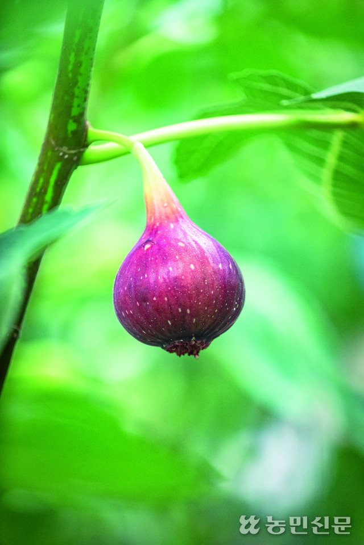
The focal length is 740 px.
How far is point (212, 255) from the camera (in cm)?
25.1
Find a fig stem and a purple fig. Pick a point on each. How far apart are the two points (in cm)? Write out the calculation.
Fig stem: at (109, 138), depth ≈ 25.8 cm
Purple fig: at (175, 276), depth ≈ 24.6 cm
Gap in the image plane ≈ 5.4 cm
Depth gap = 25.8 - 24.6 = 1.2 cm
Distance = √(gap in the image plane² + depth gap²) = √(5.4² + 1.2²) = 5.5 cm
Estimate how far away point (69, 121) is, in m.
0.255
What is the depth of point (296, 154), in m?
0.349
